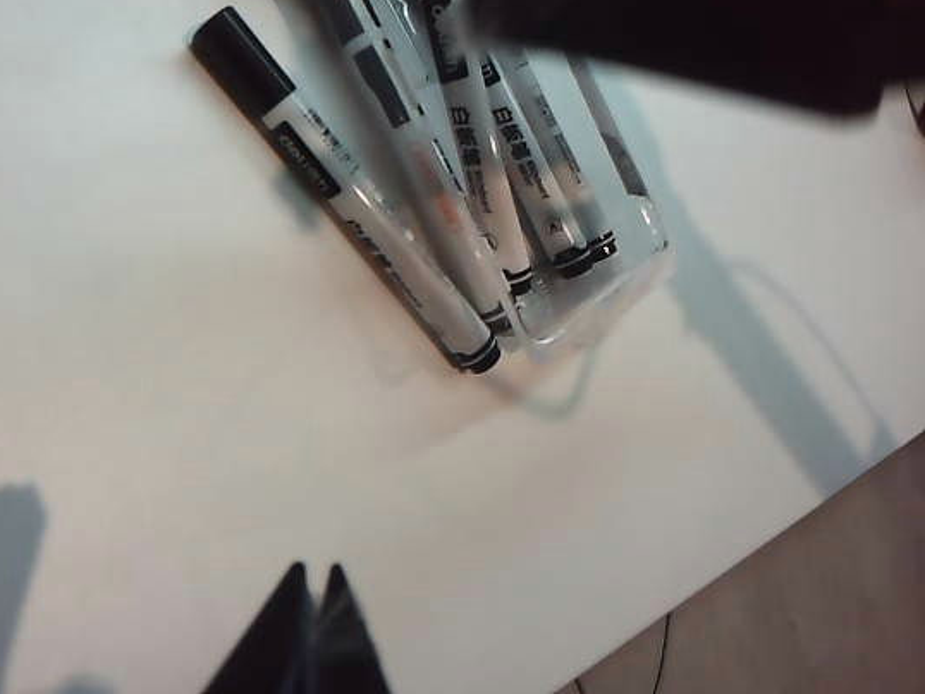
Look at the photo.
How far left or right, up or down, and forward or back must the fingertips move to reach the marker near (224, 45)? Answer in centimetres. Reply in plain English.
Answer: To get to the marker near (224, 45): 4.2 centimetres to the left, 2.8 centimetres up and 17.6 centimetres forward.
